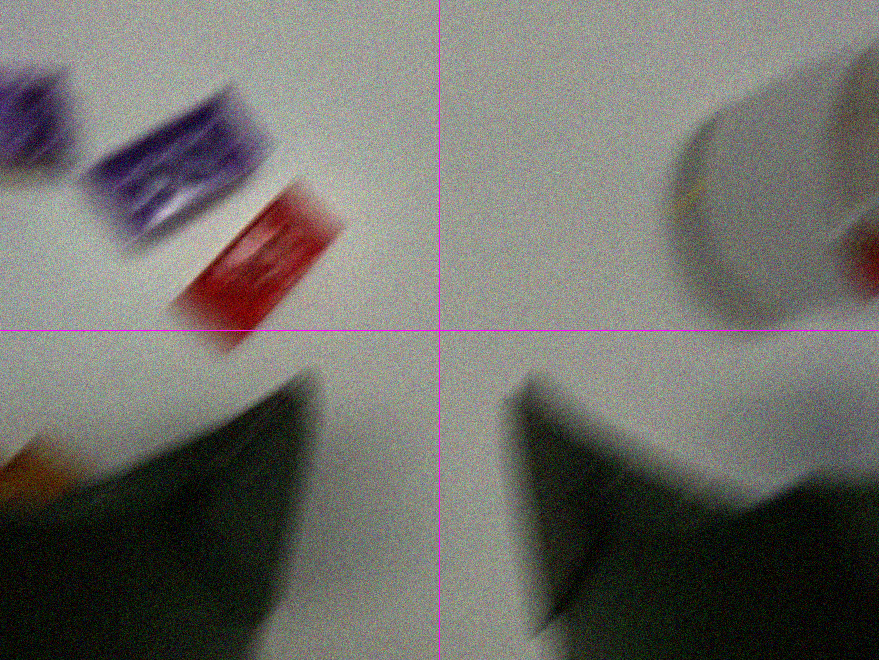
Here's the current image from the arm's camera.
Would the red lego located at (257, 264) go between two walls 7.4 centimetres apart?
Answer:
Yes.
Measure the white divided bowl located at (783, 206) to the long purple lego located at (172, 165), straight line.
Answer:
About 30.3 centimetres.
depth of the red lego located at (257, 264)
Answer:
About 23.1 centimetres.
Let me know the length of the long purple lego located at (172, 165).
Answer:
About 6.1 centimetres.
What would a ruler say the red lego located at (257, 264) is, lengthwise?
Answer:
About 6.2 centimetres.
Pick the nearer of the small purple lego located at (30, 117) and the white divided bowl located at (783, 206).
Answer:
The small purple lego.
